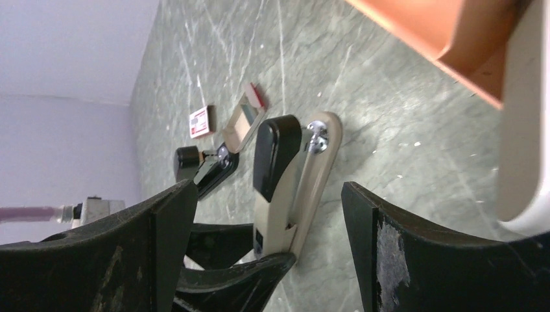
Looking at this photo, is pixel (373, 215) or pixel (418, 168) farther from where the picture was taken?
Pixel (418, 168)
Looking at this photo, is pixel (194, 154) or pixel (290, 144) farther from where the picture was taken?
Pixel (194, 154)
Looking at this photo, is pixel (442, 243) or pixel (384, 194) farther from where the picture was taken?
Pixel (384, 194)
Depth of pixel (262, 184) from the viewer? A rough figure will do.
22 cm
Estimate, in the real 3D scene, the distance from pixel (373, 215) to pixel (384, 194). A rough figure will do.
11 cm
